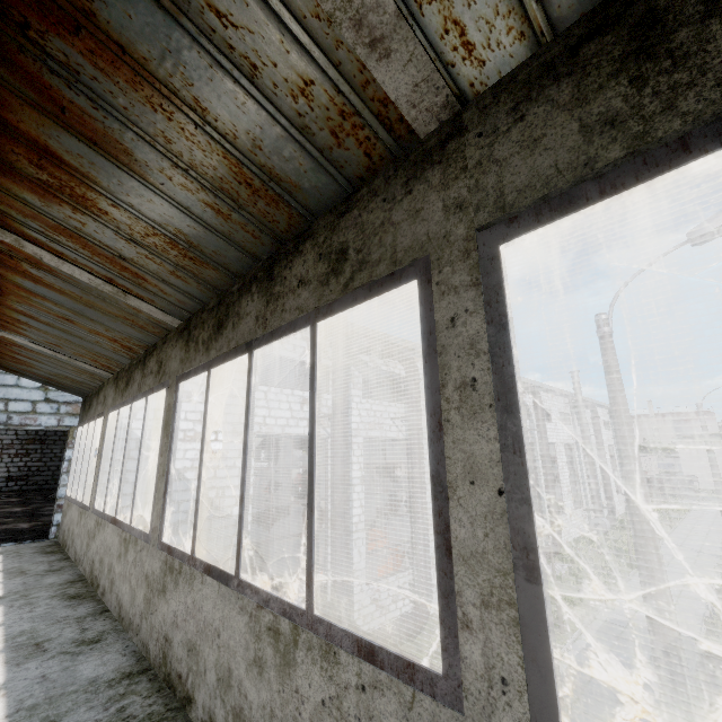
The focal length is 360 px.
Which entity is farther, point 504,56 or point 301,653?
point 301,653

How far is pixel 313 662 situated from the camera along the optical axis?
5.09ft

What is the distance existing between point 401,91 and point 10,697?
4.35 m

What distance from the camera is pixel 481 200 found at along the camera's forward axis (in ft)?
4.32

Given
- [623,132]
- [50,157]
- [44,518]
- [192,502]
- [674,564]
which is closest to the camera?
[623,132]

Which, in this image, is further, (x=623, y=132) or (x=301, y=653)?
(x=301, y=653)

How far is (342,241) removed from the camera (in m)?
1.90

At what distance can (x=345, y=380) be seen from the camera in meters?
12.1

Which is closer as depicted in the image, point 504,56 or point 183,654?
point 504,56

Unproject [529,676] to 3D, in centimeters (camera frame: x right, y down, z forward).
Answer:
(45, 85, 97)

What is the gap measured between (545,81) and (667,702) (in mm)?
8995

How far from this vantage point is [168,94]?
166cm

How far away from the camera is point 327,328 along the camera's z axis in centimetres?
1369

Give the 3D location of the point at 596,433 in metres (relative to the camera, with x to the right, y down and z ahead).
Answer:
(21.38, 6.61, 32.81)

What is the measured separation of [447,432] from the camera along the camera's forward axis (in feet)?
4.14

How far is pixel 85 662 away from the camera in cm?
287

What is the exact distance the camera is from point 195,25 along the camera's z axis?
140 centimetres

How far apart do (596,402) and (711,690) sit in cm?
3181

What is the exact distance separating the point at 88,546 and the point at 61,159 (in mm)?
5305

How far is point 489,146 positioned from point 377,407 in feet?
44.9

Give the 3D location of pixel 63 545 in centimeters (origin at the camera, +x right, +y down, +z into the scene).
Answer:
(-550, 341, 668)

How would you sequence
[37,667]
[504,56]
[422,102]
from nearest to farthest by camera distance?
[504,56] < [422,102] < [37,667]

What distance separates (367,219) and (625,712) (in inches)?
529
